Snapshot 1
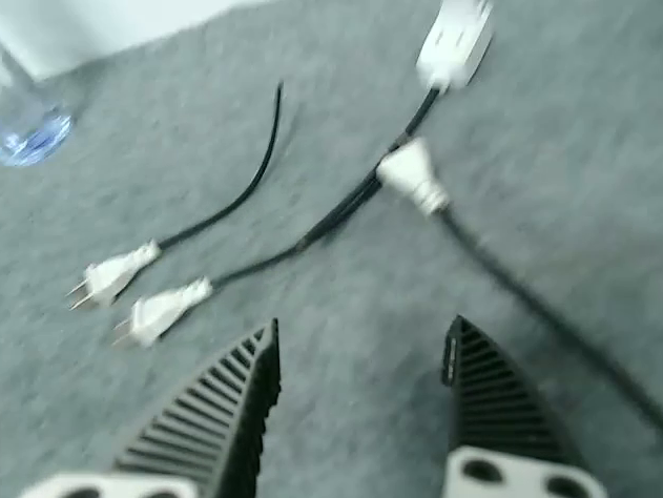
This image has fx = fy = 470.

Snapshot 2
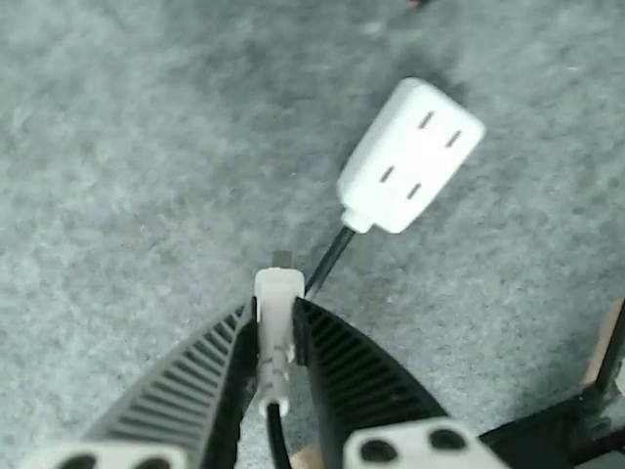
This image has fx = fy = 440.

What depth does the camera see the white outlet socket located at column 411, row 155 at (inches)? Roughly 6.0 inches from the viewpoint.
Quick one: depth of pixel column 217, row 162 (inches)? 6.8 inches.
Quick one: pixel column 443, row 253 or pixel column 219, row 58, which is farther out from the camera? My answer is pixel column 443, row 253.
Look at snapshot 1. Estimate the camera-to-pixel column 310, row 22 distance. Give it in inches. I'd estimate 13.8 inches.
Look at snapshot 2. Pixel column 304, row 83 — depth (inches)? It's roughly 6.3 inches from the lens.
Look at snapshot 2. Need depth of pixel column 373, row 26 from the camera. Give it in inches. Depth: 6.0 inches.
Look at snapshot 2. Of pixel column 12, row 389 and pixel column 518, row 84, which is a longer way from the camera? Pixel column 12, row 389, it's more distant.
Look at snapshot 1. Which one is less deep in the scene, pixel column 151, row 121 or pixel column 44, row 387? Pixel column 44, row 387 is closer.
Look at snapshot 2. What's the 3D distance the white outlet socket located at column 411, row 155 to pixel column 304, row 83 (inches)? The distance is about 1.9 inches.
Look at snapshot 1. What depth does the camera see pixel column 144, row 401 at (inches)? It's roughly 8.2 inches from the lens.
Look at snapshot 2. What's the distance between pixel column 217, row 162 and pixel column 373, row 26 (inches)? That's roughly 3.0 inches.
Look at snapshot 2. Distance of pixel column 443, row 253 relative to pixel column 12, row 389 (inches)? It comes to 8.9 inches.
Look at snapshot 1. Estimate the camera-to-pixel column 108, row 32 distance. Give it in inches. Somewhere near 15.7 inches.
